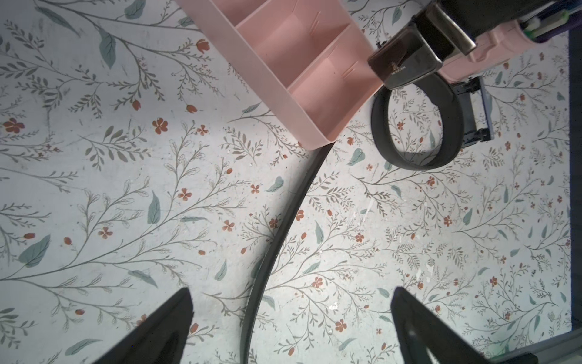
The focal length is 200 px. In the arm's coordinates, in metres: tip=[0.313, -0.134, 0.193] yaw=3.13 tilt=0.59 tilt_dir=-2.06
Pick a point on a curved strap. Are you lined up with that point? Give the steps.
Curved strap: at (263, 273)
Spot straight below the gripper: (251, 230)
Gap right in the picture: about 0.013 m
Gap up in the picture: about -0.047 m
Picture right, in the arm's axes = (cos(yaw), sin(yaw)) = (cos(3.13), sin(3.13)) = (-1.000, 0.012)
Picture up, in the arm's axes = (-sin(yaw), cos(yaw)) = (-0.012, -1.000)
Move = gap right * picture right + gap up * picture up = 0.013 * (-1.000, 0.012) + (-0.047) * (-0.012, -1.000) = (-0.012, 0.047) m
Target = tip + move = (0.313, -0.134) + (-0.012, 0.047) = (0.301, -0.087) m
Length of the move = sqrt((-0.012)^2 + 0.047^2) = 0.049 m
Lined up (within 0.02 m)? 0.049 >= 0.02, so no
